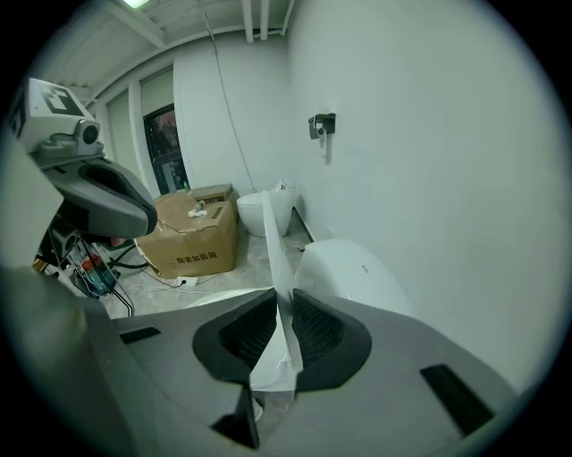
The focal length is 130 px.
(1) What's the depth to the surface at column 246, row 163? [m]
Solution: 1.700 m
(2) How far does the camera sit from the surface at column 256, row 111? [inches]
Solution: 54.4 in
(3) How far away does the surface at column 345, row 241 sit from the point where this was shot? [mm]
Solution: 404 mm
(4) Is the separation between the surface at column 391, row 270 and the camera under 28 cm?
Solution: No
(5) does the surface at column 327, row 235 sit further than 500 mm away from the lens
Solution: Yes
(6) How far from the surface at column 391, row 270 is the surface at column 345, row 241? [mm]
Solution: 224 mm
